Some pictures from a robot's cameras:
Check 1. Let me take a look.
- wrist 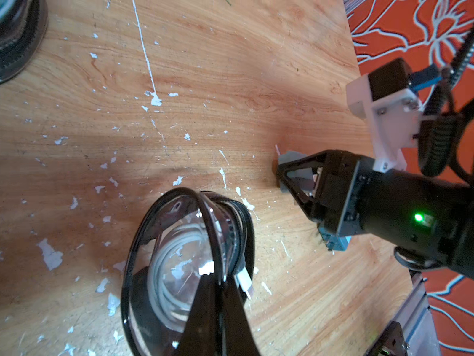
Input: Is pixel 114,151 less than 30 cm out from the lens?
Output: Yes.
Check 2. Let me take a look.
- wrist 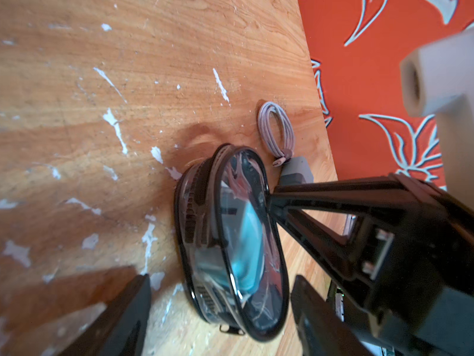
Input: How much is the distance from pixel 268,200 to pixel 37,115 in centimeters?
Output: It's about 13.3 cm.
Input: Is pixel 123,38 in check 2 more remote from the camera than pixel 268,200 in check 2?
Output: No.
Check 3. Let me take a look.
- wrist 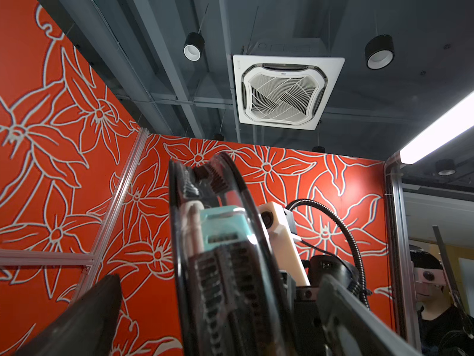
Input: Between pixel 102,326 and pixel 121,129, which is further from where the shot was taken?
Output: It would be pixel 121,129.
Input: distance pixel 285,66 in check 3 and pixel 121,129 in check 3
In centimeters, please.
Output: 157.7 cm or so.
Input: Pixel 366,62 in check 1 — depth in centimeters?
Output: Estimated at 60.2 cm.
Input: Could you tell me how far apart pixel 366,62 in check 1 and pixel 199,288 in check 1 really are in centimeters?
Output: ~74.1 cm
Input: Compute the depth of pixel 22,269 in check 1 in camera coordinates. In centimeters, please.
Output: 11.5 cm from the camera.
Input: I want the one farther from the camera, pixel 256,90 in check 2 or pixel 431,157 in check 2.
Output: I think pixel 431,157 in check 2.
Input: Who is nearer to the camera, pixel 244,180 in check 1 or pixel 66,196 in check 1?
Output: Pixel 66,196 in check 1, it seems.
